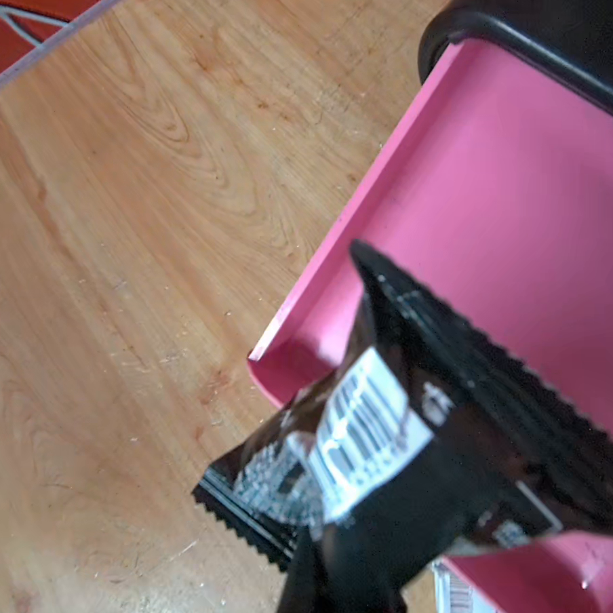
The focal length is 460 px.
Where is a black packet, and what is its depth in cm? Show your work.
Location: (428, 455)
Opposite edges: (331, 599), (519, 360)
Span in pixels = sqrt((519 - 331)**2 + (599 - 360)**2) = 304 px
Physical span ~ 4.5 cm
Distance from the camera = focal length * physical span / span in pixels = 460 * 4.5 / 304 = 6.8 cm
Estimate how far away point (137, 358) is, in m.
0.322
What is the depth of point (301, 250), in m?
0.335
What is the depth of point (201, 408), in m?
0.309
